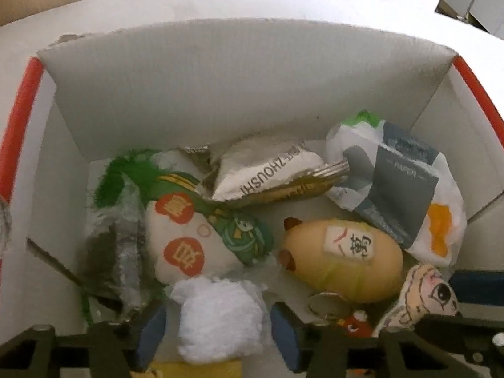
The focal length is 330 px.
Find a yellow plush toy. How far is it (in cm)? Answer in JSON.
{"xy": [345, 260], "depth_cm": 16.5}
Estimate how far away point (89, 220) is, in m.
0.216
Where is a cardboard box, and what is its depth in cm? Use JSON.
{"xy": [227, 75], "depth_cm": 18.6}
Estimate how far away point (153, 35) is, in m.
0.154
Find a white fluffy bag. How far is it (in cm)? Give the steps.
Position in the image: (221, 324)
Edges: (212, 277), (228, 359)
Size in the image = √((228 − 212)² + (359 − 277)²) = 84 px
True size ≈ 4.3 cm
Distance from the camera = focal length × true size / size in the image = 330 × 4.3 / 84 = 16.9 cm
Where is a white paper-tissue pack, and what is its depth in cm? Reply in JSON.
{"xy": [401, 191], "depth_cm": 18.2}
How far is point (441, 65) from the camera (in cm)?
17.2
